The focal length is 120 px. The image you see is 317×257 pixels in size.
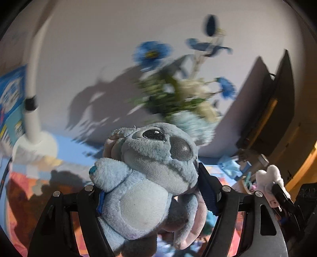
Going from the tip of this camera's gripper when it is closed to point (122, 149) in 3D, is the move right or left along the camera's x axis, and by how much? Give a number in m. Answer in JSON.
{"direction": "left", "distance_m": 0.027}

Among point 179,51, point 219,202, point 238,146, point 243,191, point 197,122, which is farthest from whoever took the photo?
point 238,146

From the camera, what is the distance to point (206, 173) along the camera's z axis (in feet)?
0.296

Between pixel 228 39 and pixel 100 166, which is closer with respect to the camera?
pixel 100 166

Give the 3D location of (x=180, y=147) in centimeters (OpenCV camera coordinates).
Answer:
(1.8, 1.2, 9.1)

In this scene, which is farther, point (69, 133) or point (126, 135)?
point (69, 133)

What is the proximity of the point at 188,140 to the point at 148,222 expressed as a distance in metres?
0.071

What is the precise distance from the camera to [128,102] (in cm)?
30.5

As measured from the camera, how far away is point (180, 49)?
23.9cm

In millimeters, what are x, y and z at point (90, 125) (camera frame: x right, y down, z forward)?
(-191, -18, 312)

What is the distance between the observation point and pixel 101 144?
35.9 cm

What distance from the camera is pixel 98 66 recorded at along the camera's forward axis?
222 millimetres

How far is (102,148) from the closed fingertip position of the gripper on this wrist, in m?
0.275

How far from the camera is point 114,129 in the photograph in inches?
13.52

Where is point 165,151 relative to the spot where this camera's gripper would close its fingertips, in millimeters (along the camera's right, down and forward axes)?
(6, -21, -45)

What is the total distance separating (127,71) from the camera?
0.252 meters

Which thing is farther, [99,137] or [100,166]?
[99,137]

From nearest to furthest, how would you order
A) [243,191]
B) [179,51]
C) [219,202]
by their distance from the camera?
1. [219,202]
2. [179,51]
3. [243,191]

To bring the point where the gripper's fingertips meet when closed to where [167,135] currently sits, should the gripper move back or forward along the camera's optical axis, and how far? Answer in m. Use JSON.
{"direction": "back", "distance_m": 0.035}

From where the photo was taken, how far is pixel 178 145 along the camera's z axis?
9.1cm

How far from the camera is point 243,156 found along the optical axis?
636 millimetres

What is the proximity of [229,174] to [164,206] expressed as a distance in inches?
24.09

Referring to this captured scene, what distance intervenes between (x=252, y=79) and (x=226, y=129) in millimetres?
262

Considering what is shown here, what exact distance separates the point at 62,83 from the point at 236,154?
0.923 metres

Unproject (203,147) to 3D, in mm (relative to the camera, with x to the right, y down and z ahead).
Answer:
(209, 67, 520)

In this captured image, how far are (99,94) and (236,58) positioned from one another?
429mm

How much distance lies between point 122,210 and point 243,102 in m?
0.557
